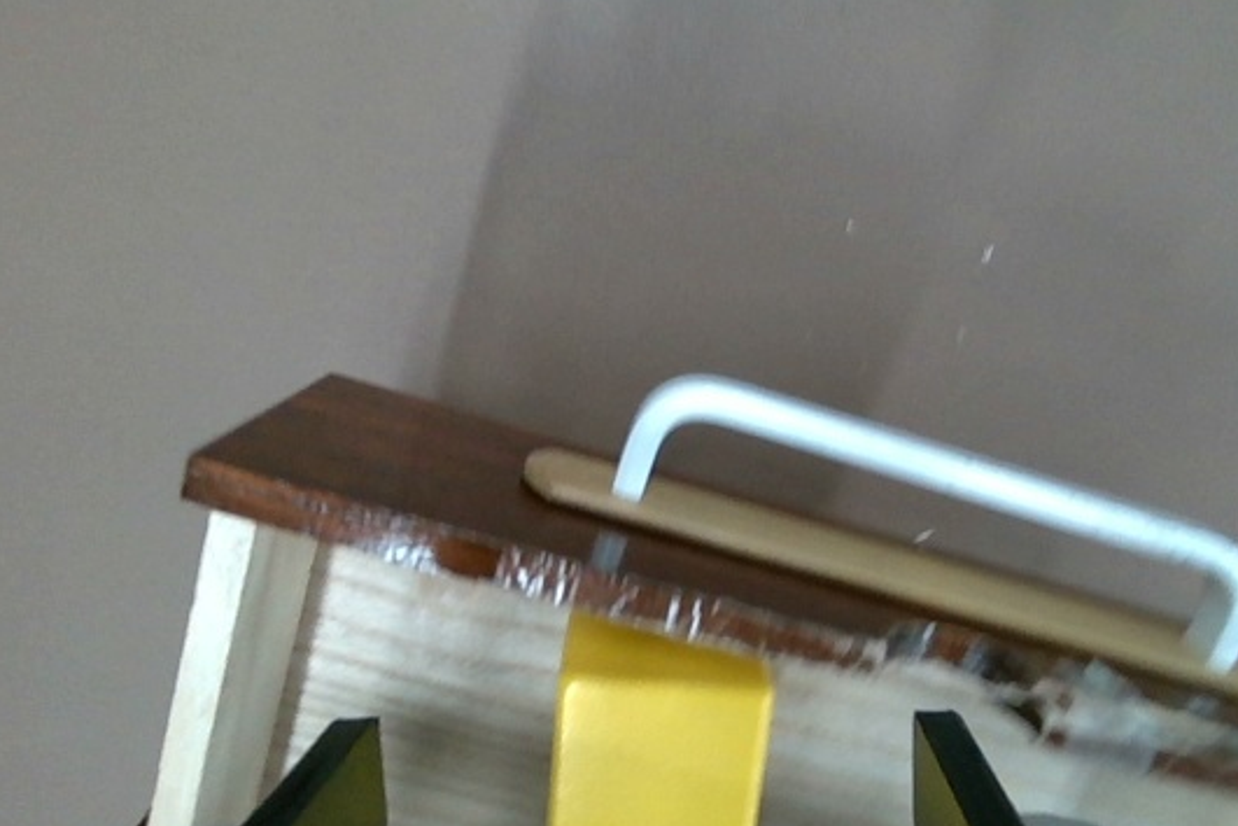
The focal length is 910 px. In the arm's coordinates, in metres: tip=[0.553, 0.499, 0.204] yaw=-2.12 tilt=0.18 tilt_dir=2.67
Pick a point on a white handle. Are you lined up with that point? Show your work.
White handle: pixel (744, 409)
Where the gripper would land: (667, 402)
Error right in the picture ≈ 0.021 m
Error up in the picture ≈ 0.043 m
Picture right, in the arm's axes = (cos(yaw), sin(yaw)) = (cos(-2.12), sin(-2.12)) = (-0.522, -0.853)
Picture up, in the arm's axes = (-sin(yaw), cos(yaw)) = (0.853, -0.522)
Move = error right * picture right + error up * picture up = 0.021 * (-0.522, -0.853) + 0.043 * (0.853, -0.522) = (0.026, -0.040) m
New position = tip + move = (0.553, 0.499) + (0.026, -0.040) = (0.579, 0.459) m
Distance to move = sqrt(0.026^2 + (-0.040)^2) = 0.048 m
Lined up (within 0.02 m)? 0.048 >= 0.02, so no
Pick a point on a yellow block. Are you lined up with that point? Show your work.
Yellow block: pixel (663, 719)
Where the gripper would land: (667, 402)
Error right in the picture ≈ 0.001 m
Error up in the picture ≈ -0.023 m
Picture right, in the arm's axes = (cos(yaw), sin(yaw)) = (cos(-2.12), sin(-2.12)) = (-0.522, -0.853)
Picture up, in the arm's axes = (-sin(yaw), cos(yaw)) = (0.853, -0.522)
Move = error right * picture right + error up * picture up = 0.001 * (-0.522, -0.853) + (-0.023) * (0.853, -0.522) = (-0.020, 0.011) m
New position = tip + move = (0.553, 0.499) + (-0.020, 0.011) = (0.533, 0.510) m
Distance to move = sqrt((-0.020)^2 + 0.011^2) = 0.023 m
Lined up (within 0.02 m)? 0.023 >= 0.02, so no
